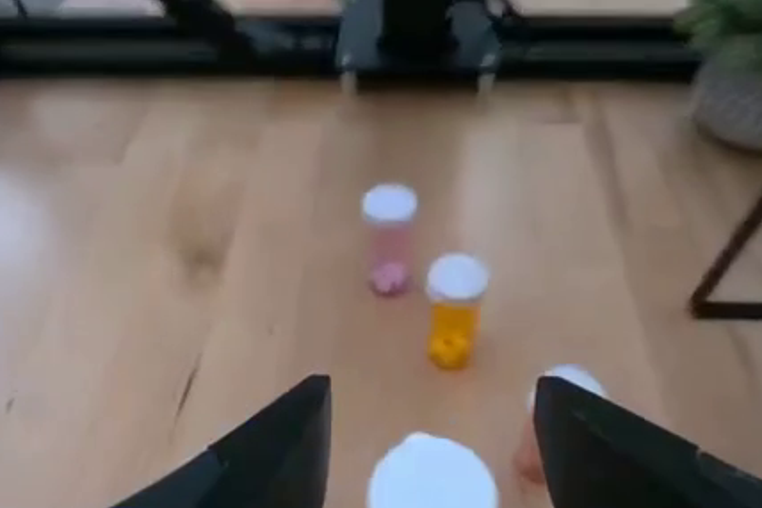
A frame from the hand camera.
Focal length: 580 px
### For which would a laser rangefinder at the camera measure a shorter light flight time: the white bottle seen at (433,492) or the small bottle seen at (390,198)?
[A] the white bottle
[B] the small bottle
[A]

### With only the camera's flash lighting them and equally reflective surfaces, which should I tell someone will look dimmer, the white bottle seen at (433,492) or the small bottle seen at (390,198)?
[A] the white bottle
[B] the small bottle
[B]

